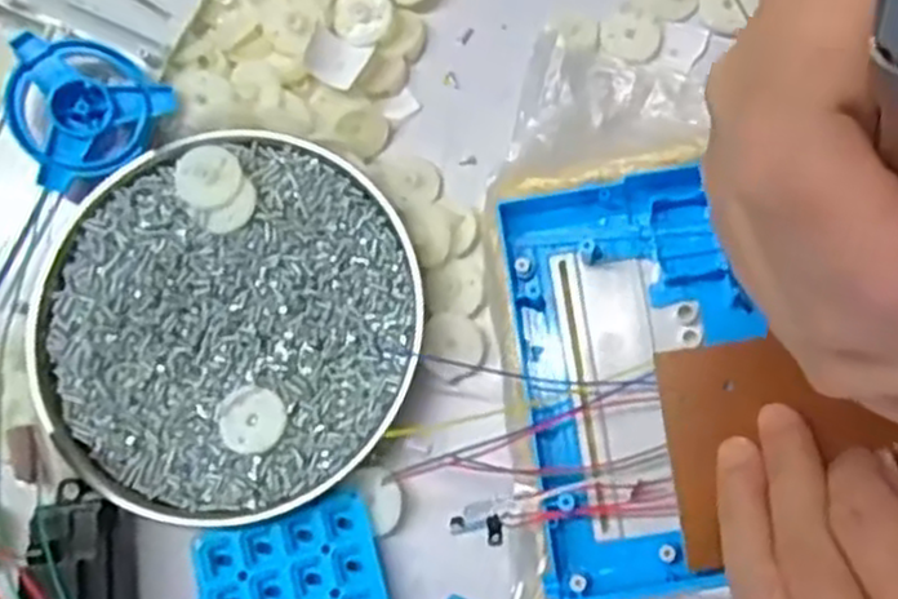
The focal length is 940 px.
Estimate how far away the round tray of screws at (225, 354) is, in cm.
32.9
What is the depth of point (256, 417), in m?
0.326
